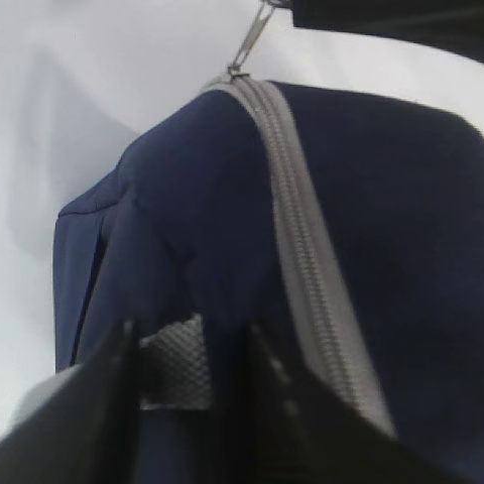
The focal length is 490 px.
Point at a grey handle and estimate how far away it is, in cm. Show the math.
Pixel: (176, 374)
Opposite edges: (175, 322), (177, 410)
Apparent span = sqrt((177 - 175)**2 + (410 - 322)**2) = 88 px
Actual span ~ 1.7 cm
Distance from the camera = focal length * actual span / apparent span = 490 * 1.7 / 88 = 9.5 cm
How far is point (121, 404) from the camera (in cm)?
8.9
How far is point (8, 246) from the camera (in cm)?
28.3
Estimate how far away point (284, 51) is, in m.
0.319
